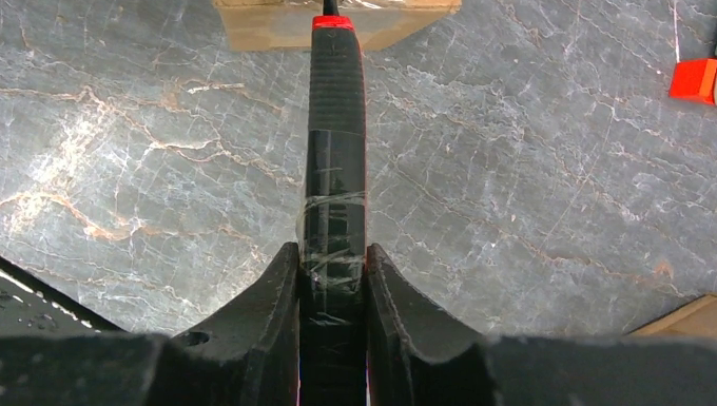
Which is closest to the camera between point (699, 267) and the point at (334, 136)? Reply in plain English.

Of point (699, 267) and the point at (334, 136), the one in front from the camera's view is the point at (334, 136).

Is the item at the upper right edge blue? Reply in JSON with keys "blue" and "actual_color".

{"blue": false, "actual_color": "red-orange"}

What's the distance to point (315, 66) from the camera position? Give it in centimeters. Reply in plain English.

The camera sees point (315, 66) at a depth of 13.4 centimetres.

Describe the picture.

A black gripper's fingers meet at a long, dark, tape-wrapped object pointing toward a brown box on a grey marble-like surface.

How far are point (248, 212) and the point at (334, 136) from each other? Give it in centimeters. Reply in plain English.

As the crow flies, point (248, 212) to the point at (334, 136) is 17.7 centimetres.

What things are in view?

A long black object with a red end, black gripper fingers, a taped brown box, a red-orange item, a brown cardboard-like corner and a dark edge with white marks, on a grey veined surface.

